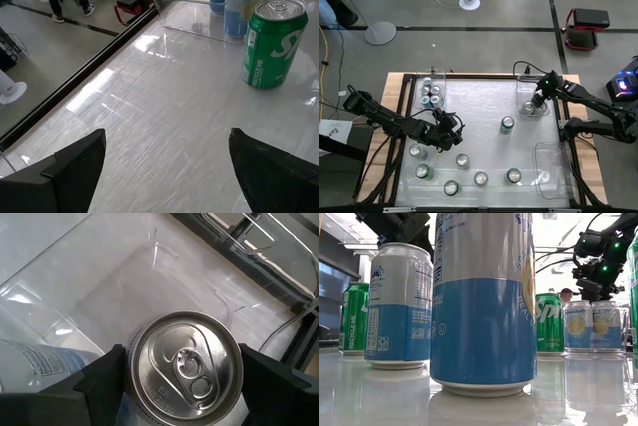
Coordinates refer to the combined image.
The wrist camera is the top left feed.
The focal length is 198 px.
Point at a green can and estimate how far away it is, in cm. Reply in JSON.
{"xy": [272, 43], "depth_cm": 24.5}
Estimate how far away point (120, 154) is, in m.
0.311
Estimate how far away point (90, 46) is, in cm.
229.8
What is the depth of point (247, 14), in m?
0.357
